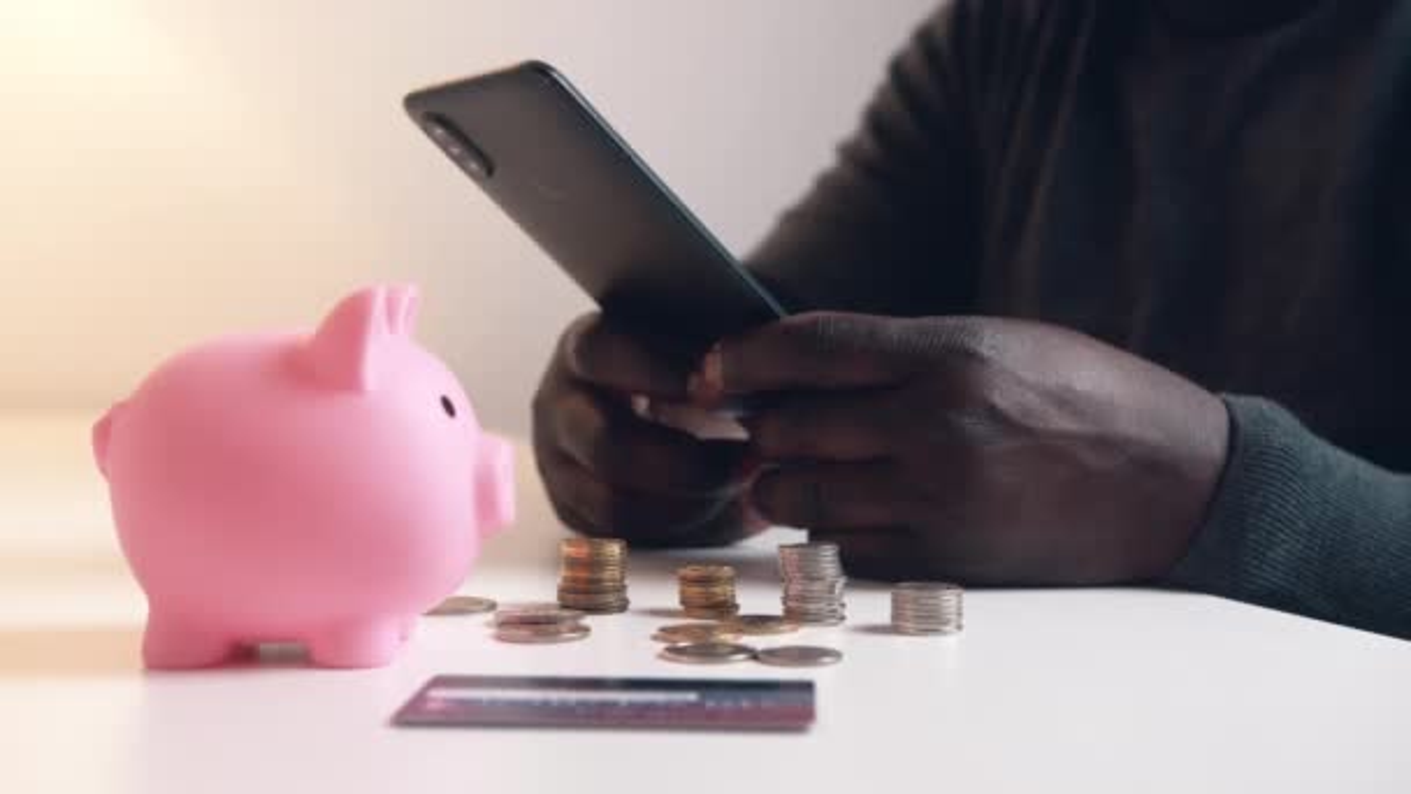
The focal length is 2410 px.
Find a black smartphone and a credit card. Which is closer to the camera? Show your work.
Black smartphone: at (590, 205), depth ≈ 68.6 cm
Credit card: at (611, 704), depth ≈ 50.0 cm
Compare the depths: 50.0 < 68.6
Closer to the camera: credit card
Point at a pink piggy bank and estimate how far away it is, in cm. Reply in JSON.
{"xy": [302, 488], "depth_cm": 52.1}
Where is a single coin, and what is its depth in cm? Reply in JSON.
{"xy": [706, 653], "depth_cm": 55.5}
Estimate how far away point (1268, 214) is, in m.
0.928
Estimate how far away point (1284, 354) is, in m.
0.904
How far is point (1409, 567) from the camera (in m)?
0.726
